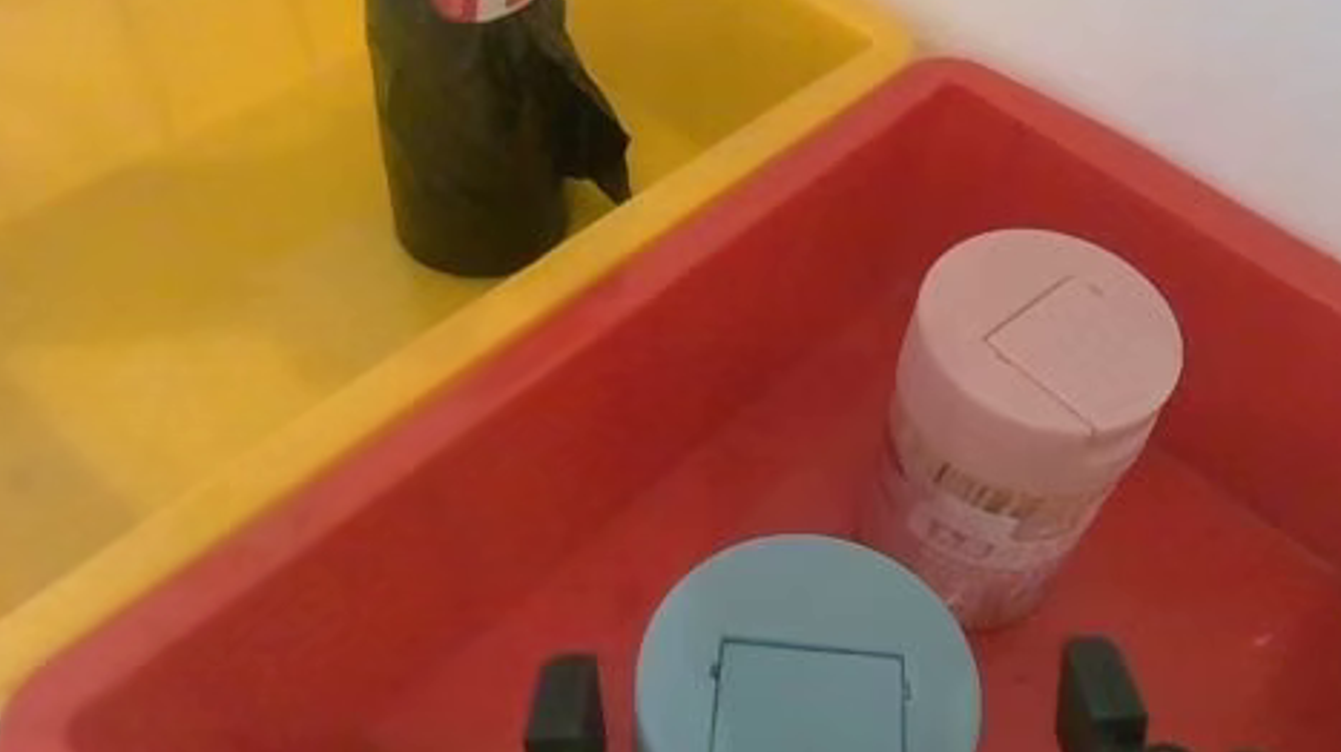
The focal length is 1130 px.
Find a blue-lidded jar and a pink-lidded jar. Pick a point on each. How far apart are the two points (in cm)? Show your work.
Blue-lidded jar: pixel (805, 741), depth ≈ 15.3 cm
Pink-lidded jar: pixel (1029, 406), depth ≈ 19.6 cm
Gap across the image ≈ 6.1 cm
Depth gap = 19.6 - 15.3 = 4.3 cm
Distance = √(gap across the image² + depth gap²) = √(6.1² + 4.3²) = 7.5 cm
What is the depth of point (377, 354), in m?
0.285
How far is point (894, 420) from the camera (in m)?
0.222
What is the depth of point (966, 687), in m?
0.160
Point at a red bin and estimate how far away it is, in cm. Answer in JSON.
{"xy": [211, 724], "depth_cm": 18.3}
